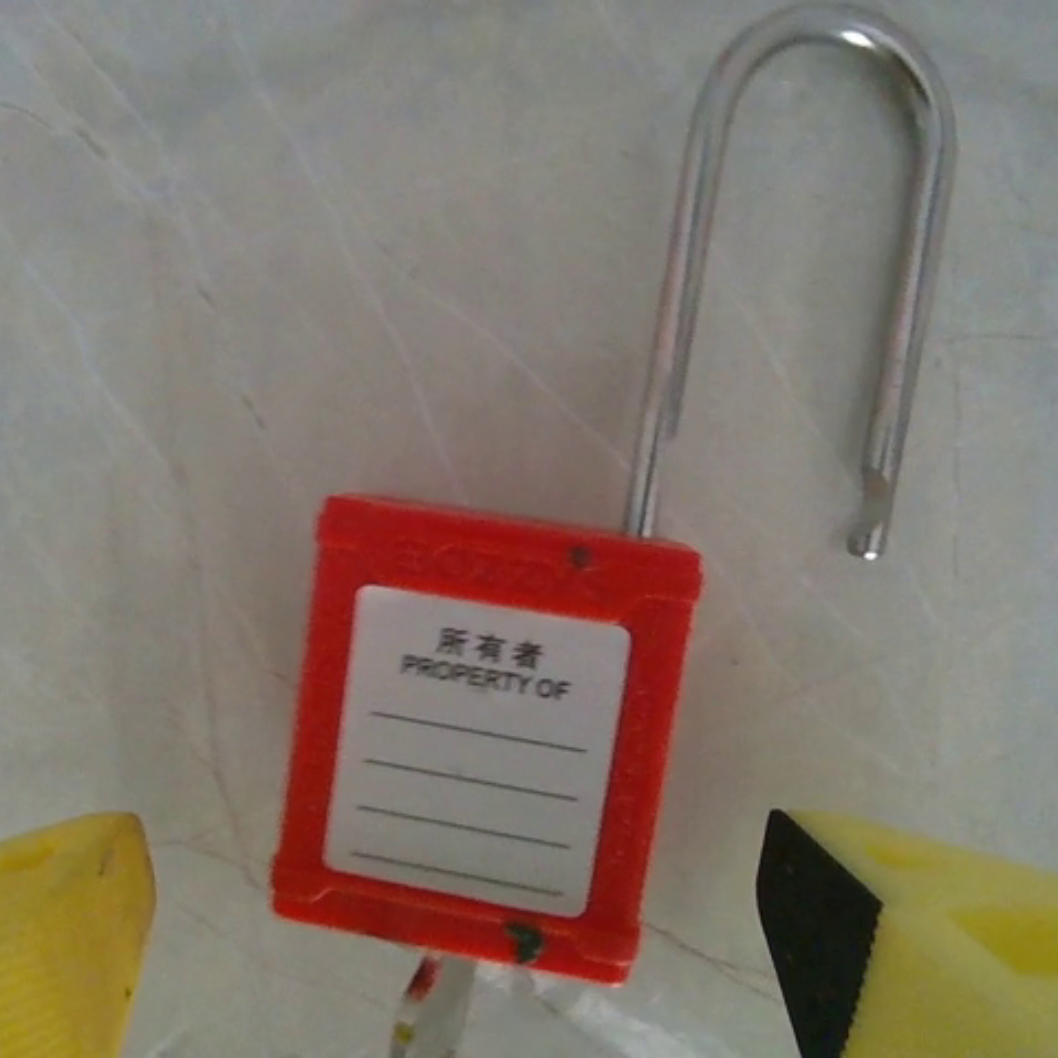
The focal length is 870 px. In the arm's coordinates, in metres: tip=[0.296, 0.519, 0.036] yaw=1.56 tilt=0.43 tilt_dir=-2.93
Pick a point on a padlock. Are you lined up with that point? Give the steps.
Padlock: pixel (488, 684)
Going straight down, the gripper lands at: (455, 858)
Offset right in the image ≈ 0.004 m
Offset up in the image ≈ 0.020 m
Image right, in the arm's axes = (cos(yaw), sin(yaw)) = (cos(1.56), sin(1.56)) = (0.011, 1.000)
Image up, in the arm's axes = (-sin(yaw), cos(yaw)) = (-1.000, 0.011)
Move = offset right × image right + offset up × image up = 0.004 × (0.011, 1.000) + 0.020 × (-1.000, 0.011) = (-0.020, 0.004) m
Goal = tip + move = (0.296, 0.519) + (-0.020, 0.004) = (0.276, 0.523) m
Length of the move = √((-0.020)² + 0.004²) = 0.02040 m
Lined up (within 0.02 m)? 0.02040 ≥ 0.02, so no
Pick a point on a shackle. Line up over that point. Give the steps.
Shackle: pixel (679, 314)
Going straight down, the gripper lands at: (455, 858)
Offset right in the image ≈ 0.025 m
Offset up in the image ≈ 0.060 m
Image right, in the arm's axes = (cos(yaw), sin(yaw)) = (cos(1.56), sin(1.56)) = (0.011, 1.000)
Image up, in the arm's axes = (-sin(yaw), cos(yaw)) = (-1.000, 0.011)
Move = offset right × image right + offset up × image up = 0.025 × (0.011, 1.000) + 0.060 × (-1.000, 0.011) = (-0.060, 0.026) m
Goal = tip + move = (0.296, 0.519) + (-0.060, 0.026) = (0.236, 0.545) m
Length of the move = √((-0.060)² + 0.026²) = 0.065 m
Lined up already (within 0.02 m)? 0.065 ≥ 0.02, so no
